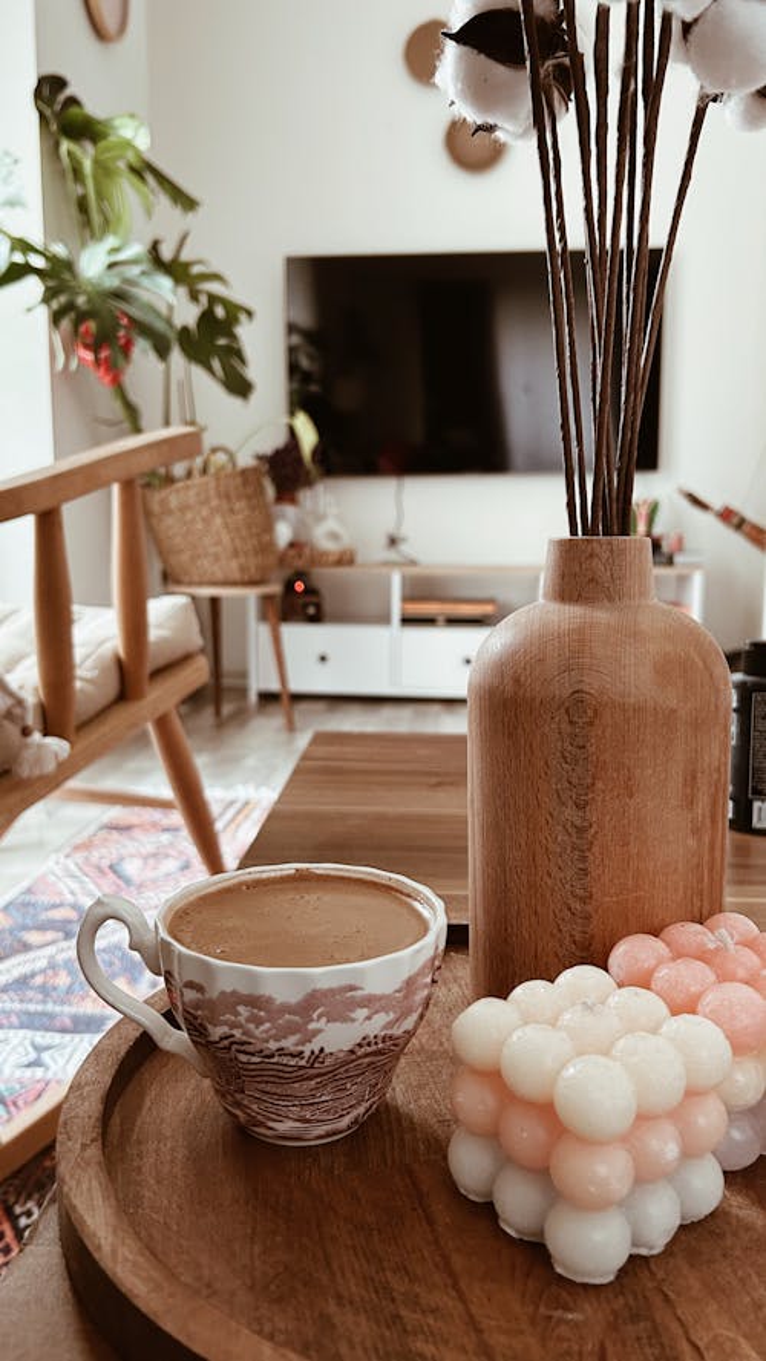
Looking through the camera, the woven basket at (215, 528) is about 4.11 m away.
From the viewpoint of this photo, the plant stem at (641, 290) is 0.81 m away.
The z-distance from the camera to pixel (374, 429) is 4.83 m.
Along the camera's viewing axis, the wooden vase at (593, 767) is 0.80 m out.
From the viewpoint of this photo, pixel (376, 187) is 4.76 m away.
